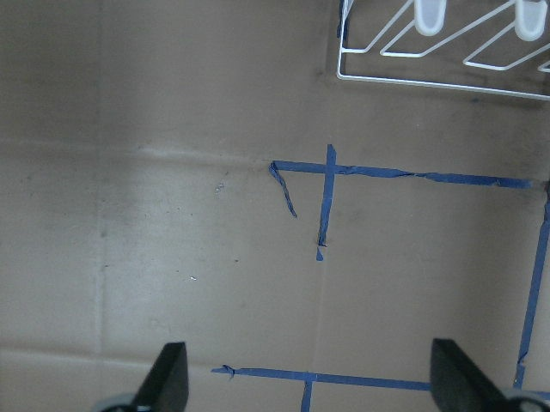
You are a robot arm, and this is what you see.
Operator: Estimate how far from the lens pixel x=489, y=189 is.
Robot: 43.0 centimeters
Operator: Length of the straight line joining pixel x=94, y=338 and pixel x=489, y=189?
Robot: 47.4 centimeters
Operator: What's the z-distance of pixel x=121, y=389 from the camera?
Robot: 47.2 centimeters
